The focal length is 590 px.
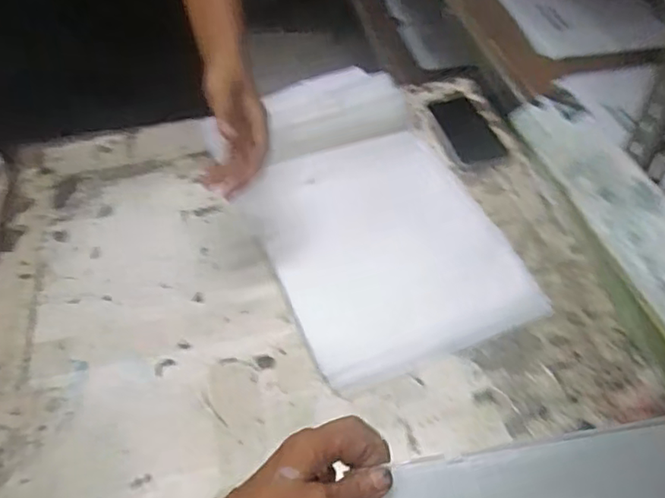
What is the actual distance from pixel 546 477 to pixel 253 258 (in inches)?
15.88

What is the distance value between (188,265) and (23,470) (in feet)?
0.850

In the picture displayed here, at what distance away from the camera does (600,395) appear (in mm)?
572

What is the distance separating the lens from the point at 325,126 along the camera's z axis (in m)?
0.790

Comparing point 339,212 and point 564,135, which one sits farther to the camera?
point 339,212

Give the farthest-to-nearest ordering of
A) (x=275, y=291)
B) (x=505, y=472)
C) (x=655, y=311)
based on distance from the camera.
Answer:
(x=275, y=291) → (x=505, y=472) → (x=655, y=311)

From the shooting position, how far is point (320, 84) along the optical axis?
0.837m

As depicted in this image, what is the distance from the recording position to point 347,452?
0.415m

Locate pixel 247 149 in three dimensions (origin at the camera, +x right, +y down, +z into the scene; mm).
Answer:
(-89, -106, 628)

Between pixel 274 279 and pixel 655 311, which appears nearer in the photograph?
pixel 655 311

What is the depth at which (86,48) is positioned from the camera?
0.958 m

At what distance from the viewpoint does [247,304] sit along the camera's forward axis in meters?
0.669

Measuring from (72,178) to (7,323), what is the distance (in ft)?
0.779

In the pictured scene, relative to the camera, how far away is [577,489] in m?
0.420

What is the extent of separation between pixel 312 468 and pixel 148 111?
84.9 centimetres

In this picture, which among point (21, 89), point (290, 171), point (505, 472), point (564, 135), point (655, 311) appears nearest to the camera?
point (655, 311)

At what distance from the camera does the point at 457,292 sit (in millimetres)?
652

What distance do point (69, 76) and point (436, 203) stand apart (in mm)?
694

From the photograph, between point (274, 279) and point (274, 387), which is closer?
point (274, 387)

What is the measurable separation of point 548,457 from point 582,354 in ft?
0.683

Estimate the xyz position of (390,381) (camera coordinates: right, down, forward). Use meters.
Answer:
(0.059, 0.132, 0.593)

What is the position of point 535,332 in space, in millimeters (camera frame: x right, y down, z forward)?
(216, 88, 620)

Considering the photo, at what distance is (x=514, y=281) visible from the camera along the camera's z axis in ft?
2.159
